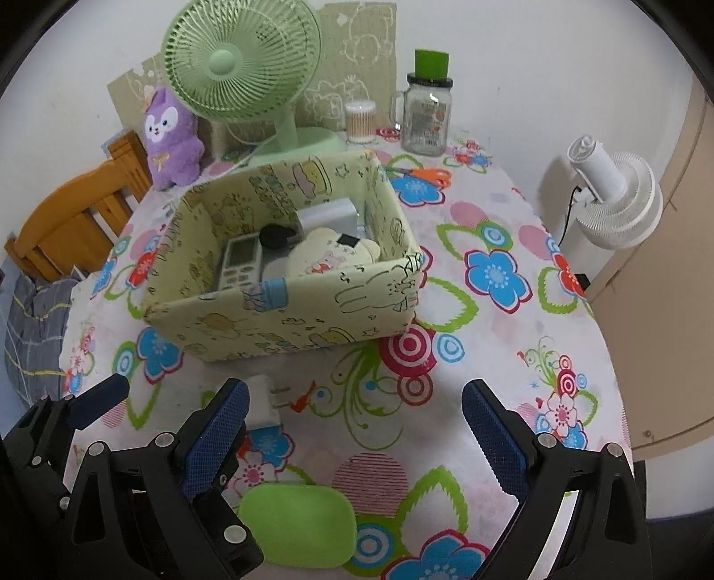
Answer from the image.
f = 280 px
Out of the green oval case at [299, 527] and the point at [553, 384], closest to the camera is the green oval case at [299, 527].
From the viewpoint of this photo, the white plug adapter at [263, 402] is 19.0 centimetres away.
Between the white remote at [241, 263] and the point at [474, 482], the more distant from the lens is the white remote at [241, 263].
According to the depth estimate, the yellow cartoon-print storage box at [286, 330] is 19.3 centimetres from the camera.
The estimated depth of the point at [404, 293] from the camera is 17.9 centimetres.
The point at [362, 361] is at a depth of 22.9 centimetres.
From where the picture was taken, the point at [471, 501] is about 15.9 centimetres away.
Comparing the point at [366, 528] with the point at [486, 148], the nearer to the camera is the point at [366, 528].
